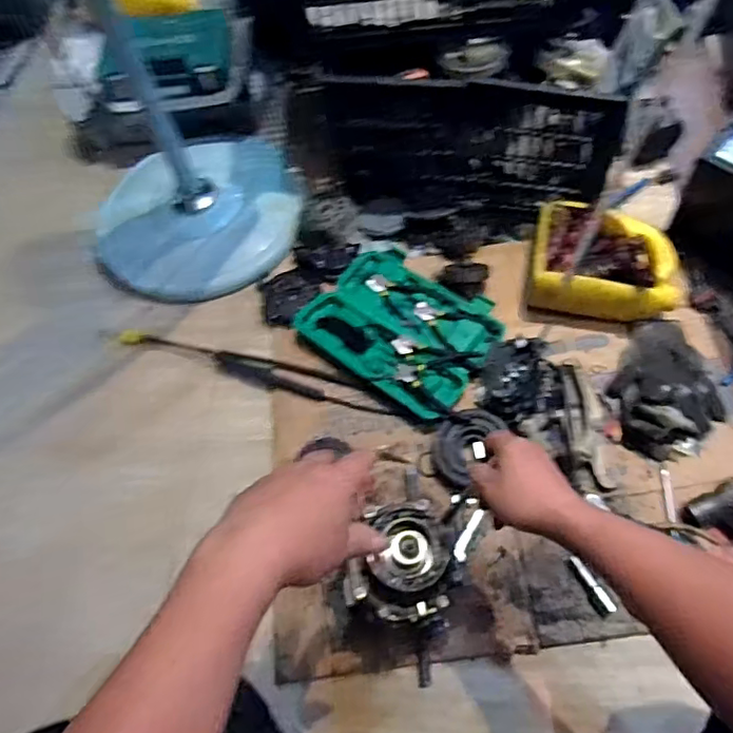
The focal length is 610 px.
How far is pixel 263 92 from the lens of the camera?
4.376ft

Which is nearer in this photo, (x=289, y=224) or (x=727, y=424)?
(x=727, y=424)

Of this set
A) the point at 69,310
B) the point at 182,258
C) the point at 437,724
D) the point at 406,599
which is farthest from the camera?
the point at 69,310

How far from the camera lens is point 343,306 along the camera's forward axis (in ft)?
3.33

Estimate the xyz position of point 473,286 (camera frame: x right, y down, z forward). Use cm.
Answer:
(18.2, -13.7, 101.6)

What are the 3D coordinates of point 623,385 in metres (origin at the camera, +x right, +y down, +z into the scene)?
(0.396, 0.028, 0.912)

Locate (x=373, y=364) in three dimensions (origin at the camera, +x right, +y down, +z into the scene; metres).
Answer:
(0.013, -0.005, 0.949)

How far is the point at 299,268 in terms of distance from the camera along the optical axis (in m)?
1.08

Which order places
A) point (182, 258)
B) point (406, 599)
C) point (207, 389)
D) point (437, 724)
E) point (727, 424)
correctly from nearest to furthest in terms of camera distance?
point (406, 599) → point (437, 724) → point (727, 424) → point (207, 389) → point (182, 258)

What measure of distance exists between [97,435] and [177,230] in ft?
1.31

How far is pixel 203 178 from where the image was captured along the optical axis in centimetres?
115.7

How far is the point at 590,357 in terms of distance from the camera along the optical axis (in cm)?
94.3

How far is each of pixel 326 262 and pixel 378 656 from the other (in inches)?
24.70

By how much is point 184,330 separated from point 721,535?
34.15 inches

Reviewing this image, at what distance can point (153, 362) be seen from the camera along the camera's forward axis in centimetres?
101.1

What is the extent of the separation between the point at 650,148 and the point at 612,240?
0.34 metres

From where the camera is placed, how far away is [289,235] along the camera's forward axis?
1.13 meters

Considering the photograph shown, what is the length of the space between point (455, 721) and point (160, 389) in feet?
2.05

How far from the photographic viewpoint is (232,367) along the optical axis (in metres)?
1.00

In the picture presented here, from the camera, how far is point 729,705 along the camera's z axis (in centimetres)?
37.8

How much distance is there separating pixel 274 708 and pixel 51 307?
83.4 centimetres

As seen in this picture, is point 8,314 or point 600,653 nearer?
point 600,653
